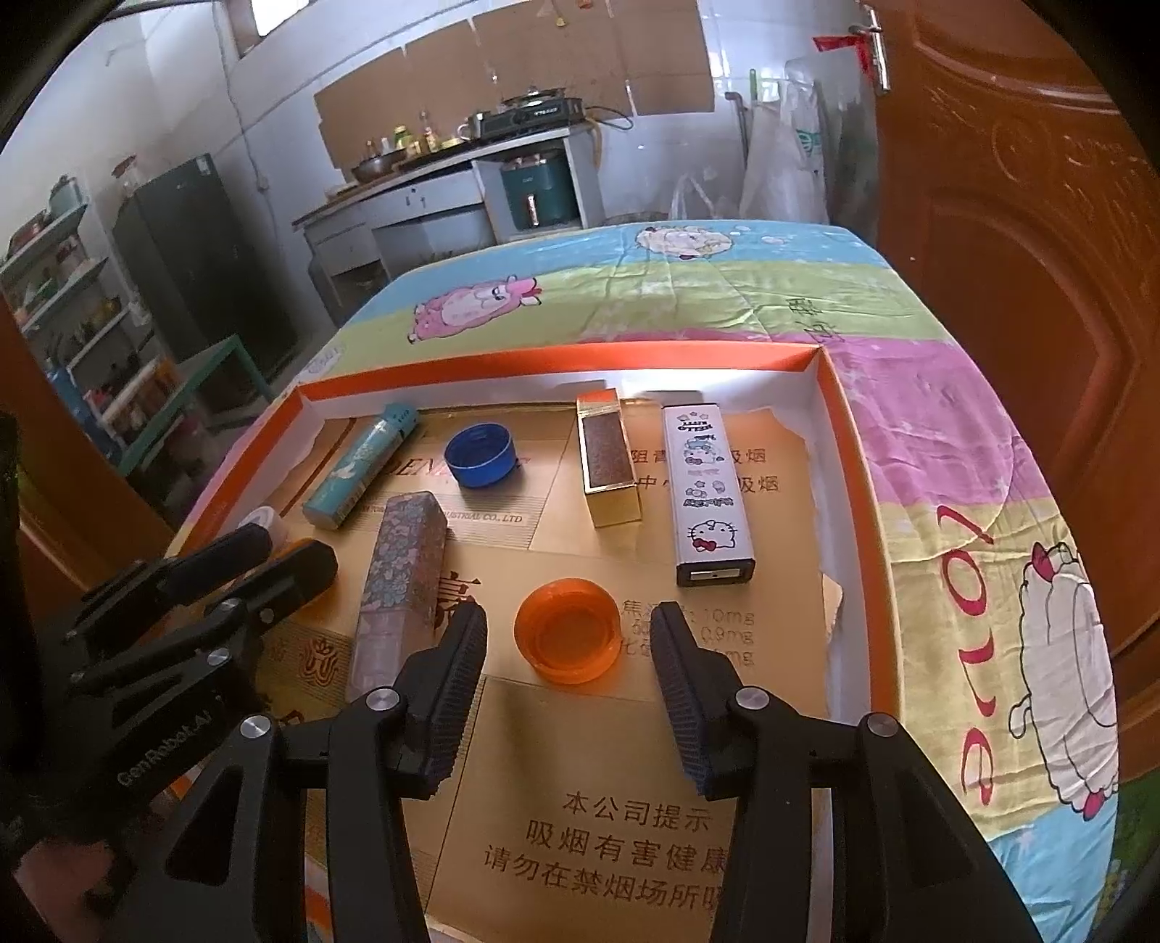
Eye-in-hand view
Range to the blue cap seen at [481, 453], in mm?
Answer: Maybe 193 millimetres.
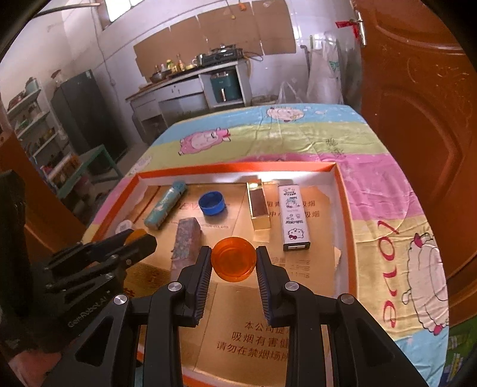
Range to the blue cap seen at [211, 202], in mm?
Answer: Maybe 219 millimetres.
